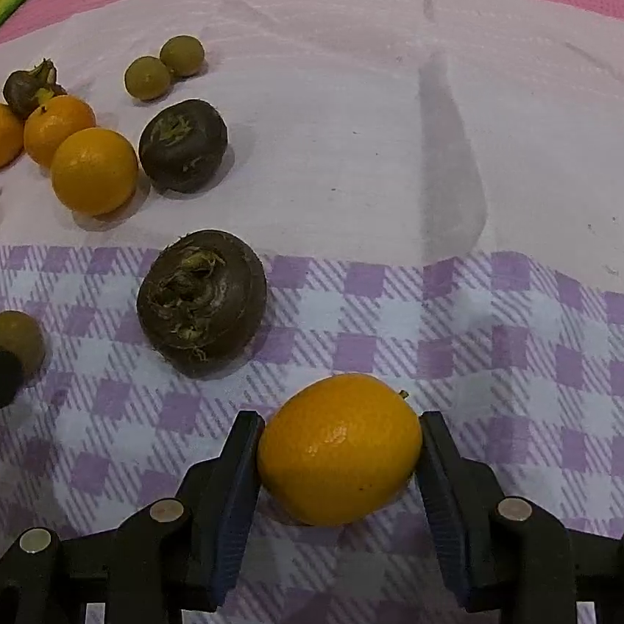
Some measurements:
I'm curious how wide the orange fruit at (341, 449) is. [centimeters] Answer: 3.8
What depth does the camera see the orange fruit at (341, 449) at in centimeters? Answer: 9.4
